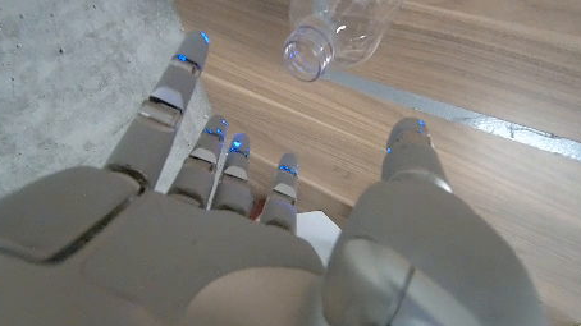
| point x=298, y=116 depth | 0.411 m. |
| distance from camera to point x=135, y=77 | 0.378 m. |
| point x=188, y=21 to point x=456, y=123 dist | 0.361 m. |
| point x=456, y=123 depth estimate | 0.288 m. |
